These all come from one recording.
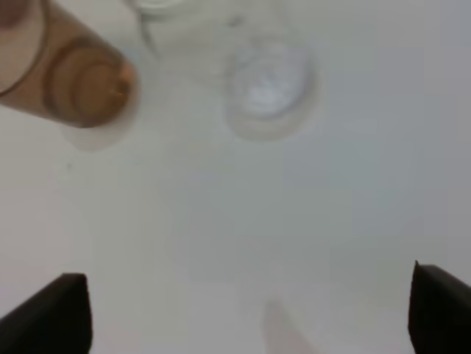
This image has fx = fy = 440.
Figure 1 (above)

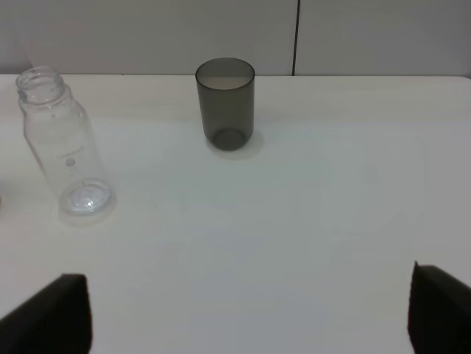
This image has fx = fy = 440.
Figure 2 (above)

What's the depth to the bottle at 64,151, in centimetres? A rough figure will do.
43

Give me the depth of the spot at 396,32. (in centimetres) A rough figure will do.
59

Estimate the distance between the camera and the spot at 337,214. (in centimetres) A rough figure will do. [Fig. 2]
46

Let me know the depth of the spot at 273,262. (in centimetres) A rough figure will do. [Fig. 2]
43

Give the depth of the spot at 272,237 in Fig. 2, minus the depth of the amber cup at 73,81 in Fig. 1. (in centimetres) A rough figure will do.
17

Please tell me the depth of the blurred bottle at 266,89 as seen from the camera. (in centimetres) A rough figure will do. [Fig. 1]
30

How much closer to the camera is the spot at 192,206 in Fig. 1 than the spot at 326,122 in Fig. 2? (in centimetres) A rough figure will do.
26

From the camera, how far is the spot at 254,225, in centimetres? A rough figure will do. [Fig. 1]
29

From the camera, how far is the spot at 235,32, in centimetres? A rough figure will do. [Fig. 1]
31

